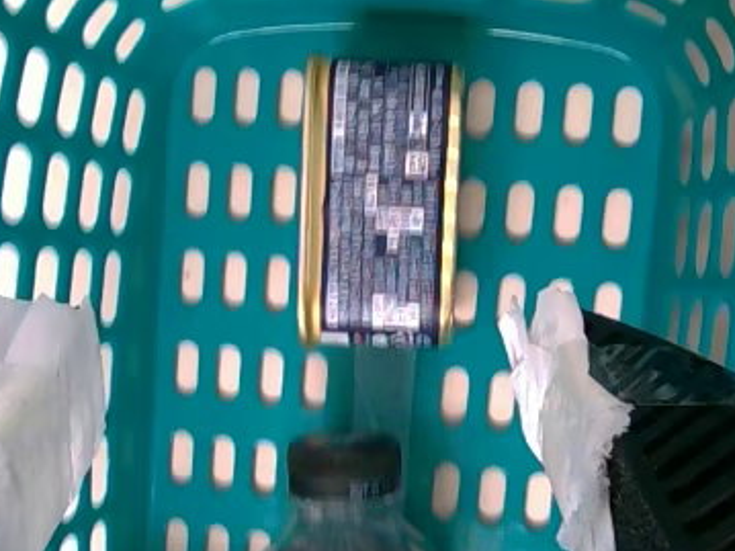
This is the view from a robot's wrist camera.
camera to the can at [381, 203] distance pls
(1) 479 millimeters
(2) 259 millimeters
2

how much further back is the spot at [578, 164] compared to the spot at [410, 140]
(1) 40 millimeters
(2) 20 millimeters
1

Next: the spot at [484, 119] or the spot at [719, 457], which is closer to the camera?
(1) the spot at [719, 457]
(2) the spot at [484, 119]
1

Distance of the spot at [580, 58] from the lens?
(1) 907 millimeters
(2) 297 millimeters
(3) 519 millimeters
2

Please compute the straight-line distance between the spot at [410, 140] and the can at [381, 203].
(1) 34 millimeters
(2) 22 millimeters
2

Is the spot at [175, 193] further away from the camera than the spot at [375, 310]?
(1) Yes
(2) No
1

